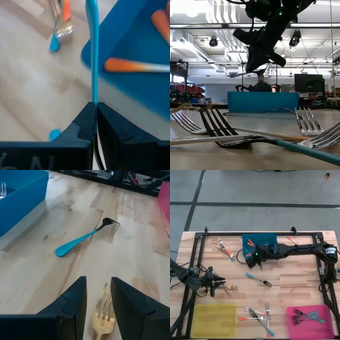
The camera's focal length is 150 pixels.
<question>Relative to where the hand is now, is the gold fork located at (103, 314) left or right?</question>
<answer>For the gold fork located at (103, 314), it's right.</answer>
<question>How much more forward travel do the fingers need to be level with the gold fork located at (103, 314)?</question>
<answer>Looks like 6.0cm.</answer>
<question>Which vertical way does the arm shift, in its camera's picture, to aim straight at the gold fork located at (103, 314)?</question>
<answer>Down.</answer>
